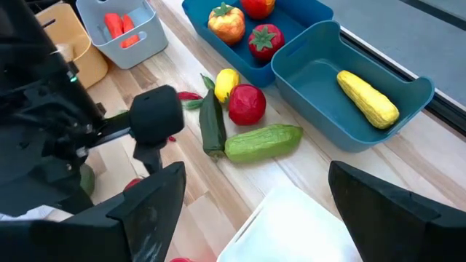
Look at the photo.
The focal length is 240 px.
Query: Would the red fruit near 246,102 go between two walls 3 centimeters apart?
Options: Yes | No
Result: No
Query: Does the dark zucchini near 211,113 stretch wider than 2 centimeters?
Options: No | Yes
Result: Yes
